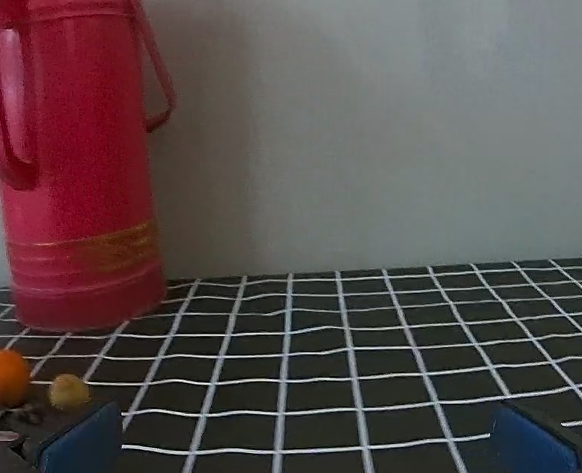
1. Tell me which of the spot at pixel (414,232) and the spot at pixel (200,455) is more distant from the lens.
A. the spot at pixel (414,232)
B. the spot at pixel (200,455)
A
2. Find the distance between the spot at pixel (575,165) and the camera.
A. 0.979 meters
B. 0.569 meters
B
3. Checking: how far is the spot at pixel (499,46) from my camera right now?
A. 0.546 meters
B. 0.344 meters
A
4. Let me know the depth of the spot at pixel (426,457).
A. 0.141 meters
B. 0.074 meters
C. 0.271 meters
C
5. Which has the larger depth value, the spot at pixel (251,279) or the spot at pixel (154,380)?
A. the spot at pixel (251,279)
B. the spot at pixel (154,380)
A
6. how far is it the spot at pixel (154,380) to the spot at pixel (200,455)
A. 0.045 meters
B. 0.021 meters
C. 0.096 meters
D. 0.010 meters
C
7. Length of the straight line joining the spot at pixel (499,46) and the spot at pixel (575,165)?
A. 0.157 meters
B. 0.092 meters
A
